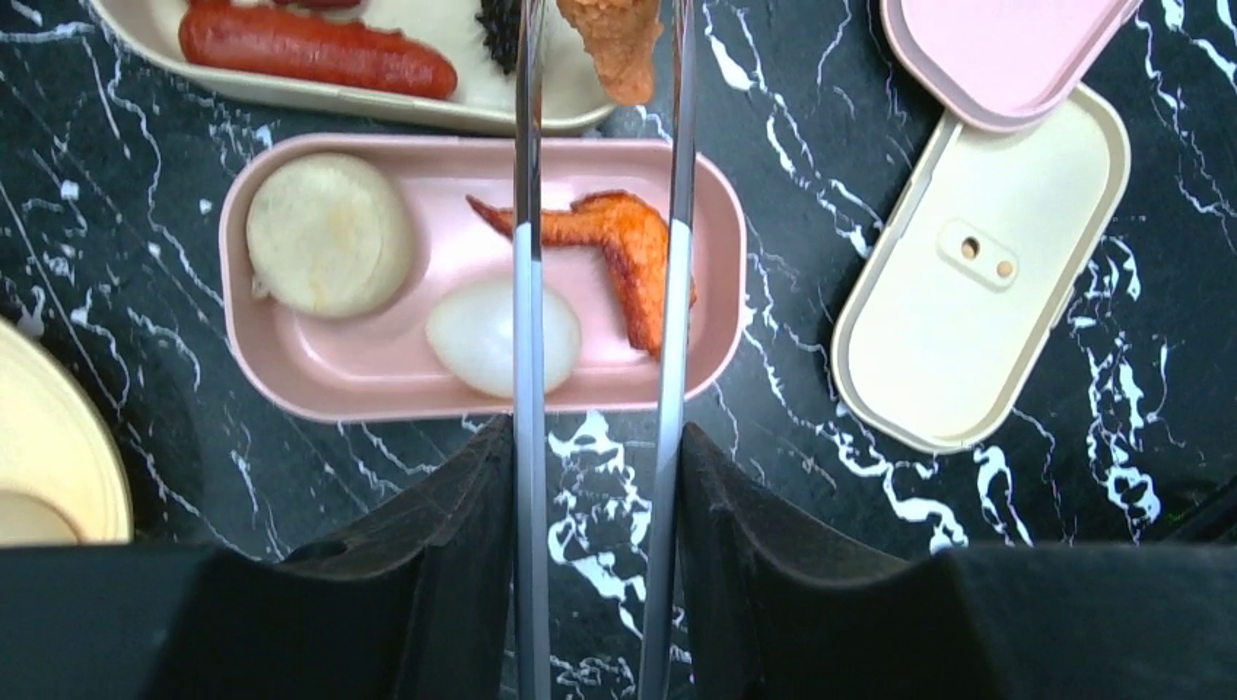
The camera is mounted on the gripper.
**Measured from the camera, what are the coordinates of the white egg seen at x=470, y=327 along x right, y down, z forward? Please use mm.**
(-50, -11, 232)

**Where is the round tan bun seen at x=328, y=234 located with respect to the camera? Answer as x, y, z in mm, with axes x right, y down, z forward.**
(-97, -42, 218)

